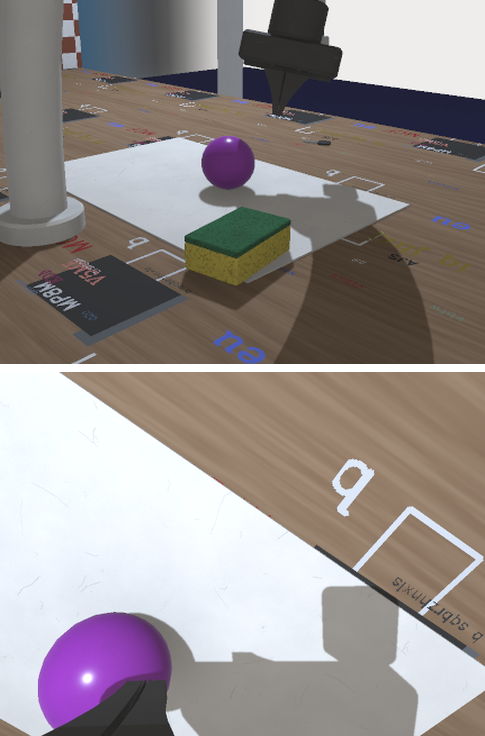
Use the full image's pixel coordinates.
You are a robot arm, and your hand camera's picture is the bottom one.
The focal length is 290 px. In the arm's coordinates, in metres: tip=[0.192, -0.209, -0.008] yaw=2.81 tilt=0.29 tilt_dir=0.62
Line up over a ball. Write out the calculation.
Ball: pixel (99, 664)
Where the gripper would land: (212, 574)
Offset right in the picture ≈ -0.042 m
Offset up in the picture ≈ -0.024 m
Picture right, in the arm's axes = (cos(yaw), sin(yaw)) = (cos(2.81), sin(2.81)) = (-0.946, 0.326)
Picture up, in the arm's axes = (-sin(yaw), cos(yaw)) = (-0.326, -0.946)
Move = offset right · picture right + offset up · picture up = -0.042 · (-0.946, 0.326) + (-0.024) · (-0.326, -0.946) = (0.048, 0.009) m
Target = tip + move = (0.192, -0.209) + (0.048, 0.009) = (0.240, -0.200) m
Distance to move = √(0.048² + 0.009²) = 0.049 m
Already lined up (within 0.02 m)? 0.049 ≥ 0.02, so no
